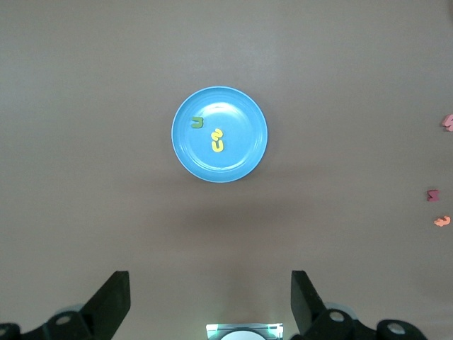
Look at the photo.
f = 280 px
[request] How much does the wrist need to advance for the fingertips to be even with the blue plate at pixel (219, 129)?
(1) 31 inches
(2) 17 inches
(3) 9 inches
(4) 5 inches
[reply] 2
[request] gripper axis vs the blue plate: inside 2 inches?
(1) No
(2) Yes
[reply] 1
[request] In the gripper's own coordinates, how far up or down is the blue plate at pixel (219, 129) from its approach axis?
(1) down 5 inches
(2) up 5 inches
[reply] 2
